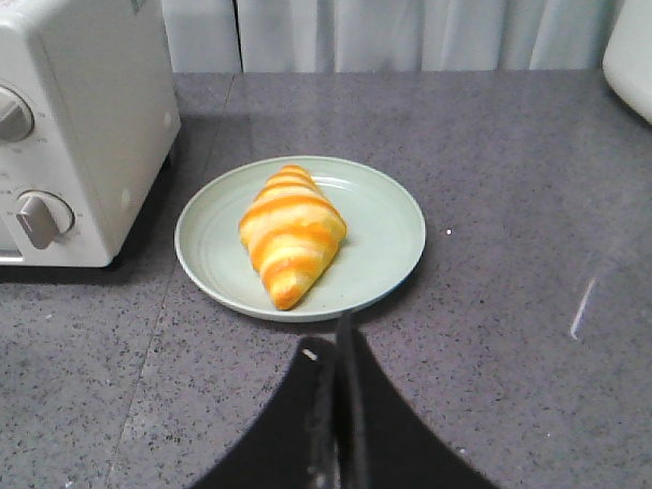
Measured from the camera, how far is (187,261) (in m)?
0.393

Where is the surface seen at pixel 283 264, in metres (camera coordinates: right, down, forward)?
(-0.030, 0.015, 0.377)

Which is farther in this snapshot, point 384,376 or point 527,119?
point 527,119

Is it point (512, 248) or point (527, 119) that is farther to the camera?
point (527, 119)

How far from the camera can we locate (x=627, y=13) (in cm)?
58.0

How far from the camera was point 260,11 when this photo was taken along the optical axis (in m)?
0.654

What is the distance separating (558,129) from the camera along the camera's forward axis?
585mm

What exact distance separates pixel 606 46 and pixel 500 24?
0.147m

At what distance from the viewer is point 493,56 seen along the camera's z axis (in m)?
0.697

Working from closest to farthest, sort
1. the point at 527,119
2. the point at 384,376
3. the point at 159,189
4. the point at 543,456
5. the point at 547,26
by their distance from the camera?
the point at 384,376 → the point at 543,456 → the point at 159,189 → the point at 527,119 → the point at 547,26

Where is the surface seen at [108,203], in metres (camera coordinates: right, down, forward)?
(-0.152, -0.029, 0.369)

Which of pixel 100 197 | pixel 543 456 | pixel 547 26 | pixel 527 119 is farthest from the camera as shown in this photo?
pixel 547 26

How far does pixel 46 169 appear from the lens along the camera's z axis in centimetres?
32.4

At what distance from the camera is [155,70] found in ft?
1.479

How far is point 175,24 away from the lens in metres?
0.662

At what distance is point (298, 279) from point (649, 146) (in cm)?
42.0

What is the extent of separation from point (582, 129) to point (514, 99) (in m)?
0.093

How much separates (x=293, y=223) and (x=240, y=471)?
327mm

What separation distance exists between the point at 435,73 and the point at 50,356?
56.2cm

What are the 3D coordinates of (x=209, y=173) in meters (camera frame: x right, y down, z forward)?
(-0.116, -0.071, 0.524)

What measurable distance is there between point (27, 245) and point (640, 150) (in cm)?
57.1

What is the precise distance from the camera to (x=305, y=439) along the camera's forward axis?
75mm

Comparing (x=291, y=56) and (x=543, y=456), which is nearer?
(x=543, y=456)
